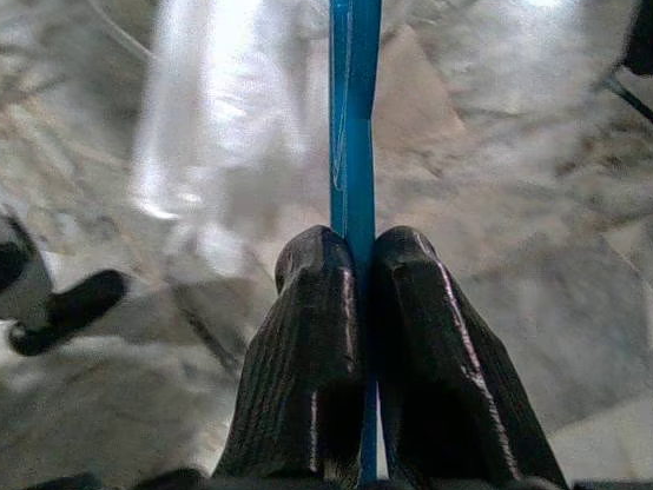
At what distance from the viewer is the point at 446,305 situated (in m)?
0.067

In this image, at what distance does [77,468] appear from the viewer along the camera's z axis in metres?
0.684

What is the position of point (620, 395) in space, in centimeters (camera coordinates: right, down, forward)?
(50.8, 26.0, 81.5)

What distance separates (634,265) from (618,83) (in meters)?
0.416

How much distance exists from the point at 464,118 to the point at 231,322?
615 millimetres

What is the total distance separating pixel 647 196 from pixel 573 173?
156mm

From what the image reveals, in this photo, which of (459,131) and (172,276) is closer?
(172,276)

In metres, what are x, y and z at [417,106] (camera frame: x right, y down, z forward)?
(0.186, -0.281, 0.970)

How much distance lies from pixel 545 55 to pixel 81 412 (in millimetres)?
1129

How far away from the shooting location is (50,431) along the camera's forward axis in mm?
697

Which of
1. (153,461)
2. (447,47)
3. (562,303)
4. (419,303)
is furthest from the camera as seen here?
(447,47)

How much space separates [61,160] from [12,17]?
0.354 m

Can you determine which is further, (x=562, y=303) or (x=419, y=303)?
(x=562, y=303)

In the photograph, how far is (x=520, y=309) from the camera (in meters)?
0.854

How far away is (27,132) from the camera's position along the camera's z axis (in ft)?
2.868

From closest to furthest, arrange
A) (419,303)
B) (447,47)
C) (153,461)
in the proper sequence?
(419,303) → (153,461) → (447,47)

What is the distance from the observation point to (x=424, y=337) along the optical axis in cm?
6.3

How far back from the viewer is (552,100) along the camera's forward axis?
1.005 metres

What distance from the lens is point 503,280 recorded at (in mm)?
869

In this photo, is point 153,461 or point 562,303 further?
point 562,303

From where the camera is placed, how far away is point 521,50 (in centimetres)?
104.3

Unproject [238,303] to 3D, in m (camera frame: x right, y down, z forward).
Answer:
(-0.146, 0.098, 0.792)

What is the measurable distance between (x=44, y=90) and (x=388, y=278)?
104.0 cm
